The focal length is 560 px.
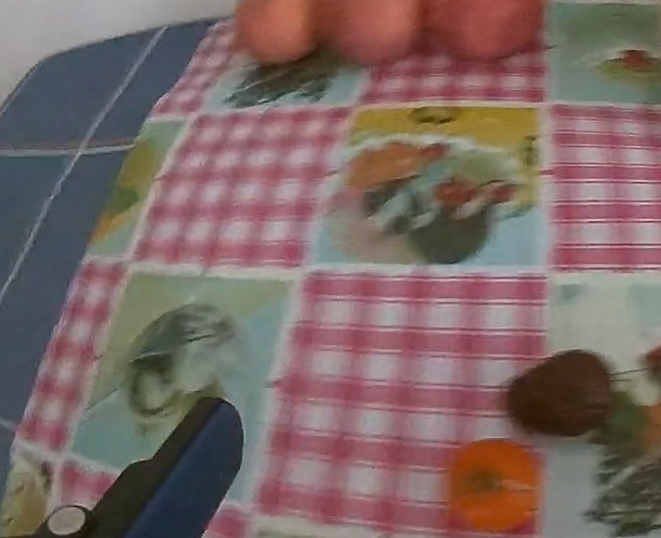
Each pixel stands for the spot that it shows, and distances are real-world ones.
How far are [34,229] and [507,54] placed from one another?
1.225ft

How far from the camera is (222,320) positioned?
0.965ft

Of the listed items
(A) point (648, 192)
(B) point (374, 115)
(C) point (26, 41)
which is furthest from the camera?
(C) point (26, 41)

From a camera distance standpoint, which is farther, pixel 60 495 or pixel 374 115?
pixel 374 115

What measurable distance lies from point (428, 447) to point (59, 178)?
1.191 feet

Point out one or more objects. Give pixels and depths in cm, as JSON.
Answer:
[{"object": "checked tablecloth", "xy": [651, 190], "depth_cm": 25.0}, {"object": "small round orange mandarin", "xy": [491, 483], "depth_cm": 18.4}]

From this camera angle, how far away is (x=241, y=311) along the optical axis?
0.293 metres

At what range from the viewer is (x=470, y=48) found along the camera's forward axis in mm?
332

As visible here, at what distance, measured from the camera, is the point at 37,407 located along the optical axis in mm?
304

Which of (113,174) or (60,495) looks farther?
(113,174)

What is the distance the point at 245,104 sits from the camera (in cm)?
38.7

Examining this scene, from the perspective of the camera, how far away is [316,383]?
0.259m

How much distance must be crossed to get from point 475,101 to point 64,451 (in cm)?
32.3

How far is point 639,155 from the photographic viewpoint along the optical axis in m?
0.264

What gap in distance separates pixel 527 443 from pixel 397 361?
7.0 centimetres

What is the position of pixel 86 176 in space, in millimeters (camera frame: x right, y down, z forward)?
(-197, -68, 409)

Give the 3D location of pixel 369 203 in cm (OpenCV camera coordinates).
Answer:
(2.1, -3.5, 30.1)

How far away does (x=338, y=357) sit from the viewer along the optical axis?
0.262 m
